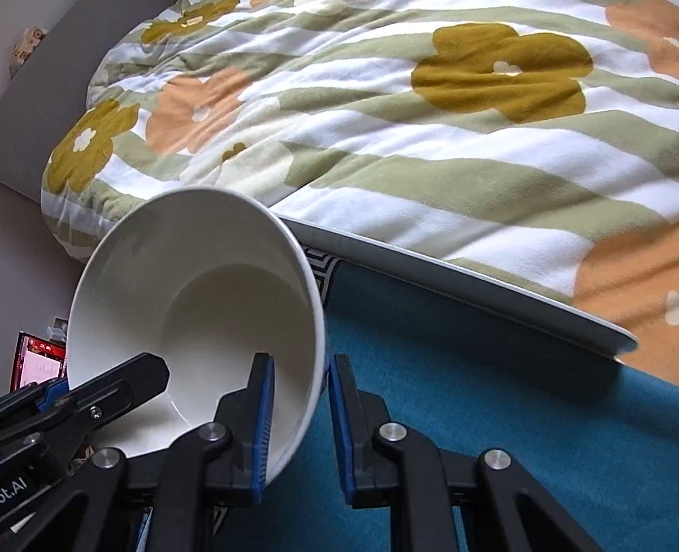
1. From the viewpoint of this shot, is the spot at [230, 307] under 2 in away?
No
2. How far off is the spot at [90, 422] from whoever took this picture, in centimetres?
8.5 cm
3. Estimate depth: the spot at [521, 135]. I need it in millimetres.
350 mm
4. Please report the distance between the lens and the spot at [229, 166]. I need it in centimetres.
51.8 cm
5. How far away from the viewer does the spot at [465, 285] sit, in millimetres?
151 mm
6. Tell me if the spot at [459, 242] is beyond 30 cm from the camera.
Yes
